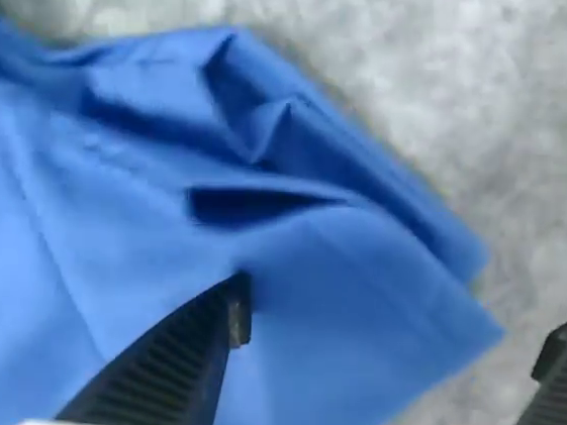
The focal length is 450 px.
Please report the distance between the lens and pixel (421, 185). [cm] Tell me briefly. 11.4 cm from the camera.
Pixel (42, 87) nearer to the lens than pixel (319, 367)? Yes.
Is pixel (280, 63) less than 21 cm from the camera? Yes.
